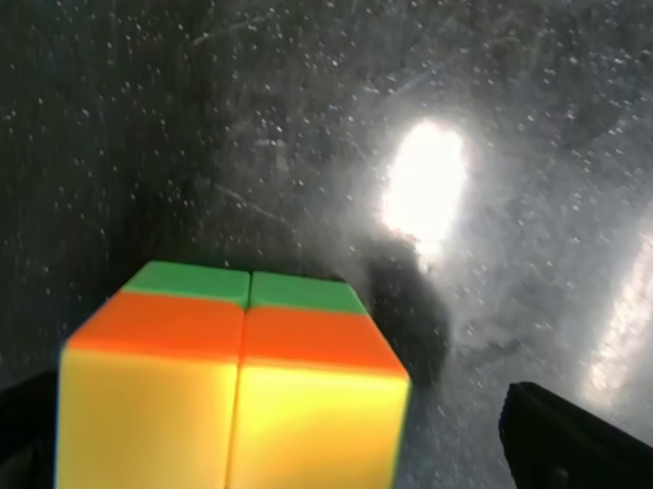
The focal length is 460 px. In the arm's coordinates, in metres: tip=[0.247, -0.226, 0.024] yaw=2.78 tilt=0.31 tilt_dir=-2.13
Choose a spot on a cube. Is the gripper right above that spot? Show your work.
Cube: pixel (325, 385)
Where the gripper would land: (294, 381)
Gap right in the image ~ 0.003 m
Gap up in the image ~ 0.014 m
Image right, in the arm's axes = (cos(yaw), sin(yaw)) = (cos(2.78), sin(2.78)) = (-0.935, 0.354)
Image up, in the arm's axes = (-sin(yaw), cos(yaw)) = (-0.354, -0.935)
Move = gap right * image right + gap up * image up = 0.003 * (-0.935, 0.354) + 0.014 * (-0.354, -0.935) = (-0.008, -0.012) m
New position = tip + move = (0.247, -0.226) + (-0.008, -0.012) = (0.239, -0.238) m
Length of the move = sqrt((-0.008)**2 + (-0.012)**2) = 0.014 m
Lined up (within 0.02 m)? 0.014 < 0.02, so yes
